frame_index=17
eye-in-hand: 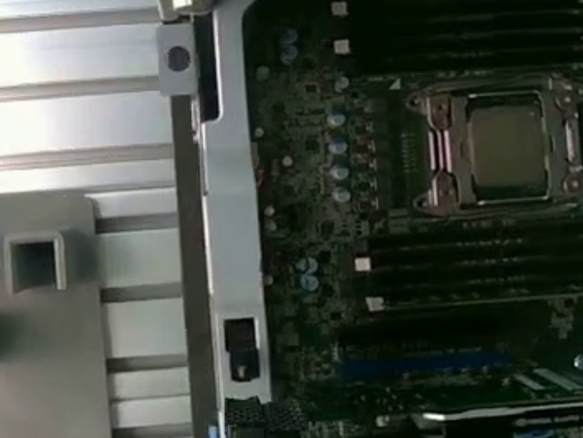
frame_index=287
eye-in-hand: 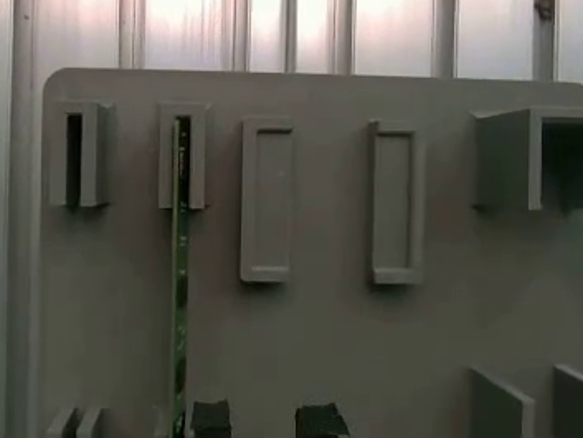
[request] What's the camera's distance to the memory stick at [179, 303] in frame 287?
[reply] It's 228 mm away.
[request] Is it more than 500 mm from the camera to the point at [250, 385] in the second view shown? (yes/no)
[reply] no
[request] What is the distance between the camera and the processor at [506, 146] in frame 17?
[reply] Roughly 367 mm from the viewpoint.
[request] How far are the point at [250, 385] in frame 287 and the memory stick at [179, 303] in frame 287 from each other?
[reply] Estimated: 43 mm.
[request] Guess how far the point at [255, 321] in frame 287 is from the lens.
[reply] I'd say 243 mm.
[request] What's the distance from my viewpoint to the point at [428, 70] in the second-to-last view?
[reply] It's roughly 367 mm from the lens.
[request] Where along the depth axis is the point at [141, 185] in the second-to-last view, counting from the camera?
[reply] About 366 mm from the camera.
